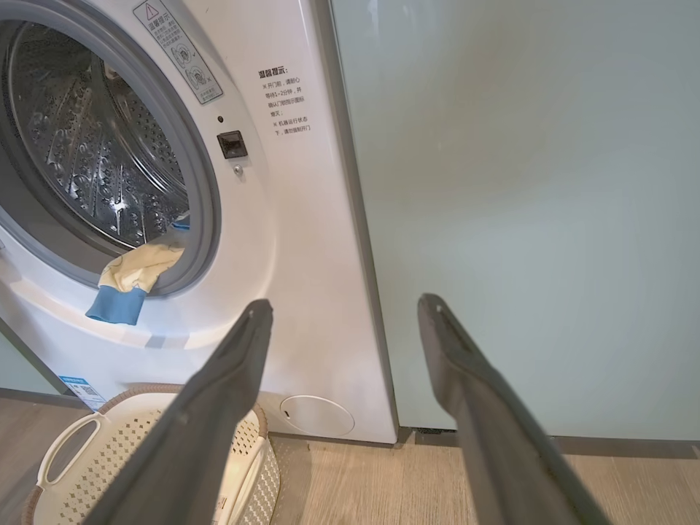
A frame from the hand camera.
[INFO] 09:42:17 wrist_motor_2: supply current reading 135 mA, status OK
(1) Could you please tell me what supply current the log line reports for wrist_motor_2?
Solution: 135 mA
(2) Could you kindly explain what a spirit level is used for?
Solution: A spirit level is used to check whether a surface is perfectly horizontal or vertical.
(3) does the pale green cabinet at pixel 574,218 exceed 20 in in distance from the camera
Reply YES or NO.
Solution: NO
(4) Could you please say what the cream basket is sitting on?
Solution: The wood-look floor.
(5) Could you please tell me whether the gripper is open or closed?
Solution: The gripper is open.
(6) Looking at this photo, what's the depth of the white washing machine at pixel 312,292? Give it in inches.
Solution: The distance between the camera and the white washing machine at pixel 312,292 comes out to 14.8 in.
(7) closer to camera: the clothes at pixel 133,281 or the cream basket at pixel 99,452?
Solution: From the camera's viewpoint, the closer of the clothes at pixel 133,281 and the cream basket at pixel 99,452 is the clothes.
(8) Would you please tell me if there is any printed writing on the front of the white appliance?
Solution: Yes, there is printed writing on its front.
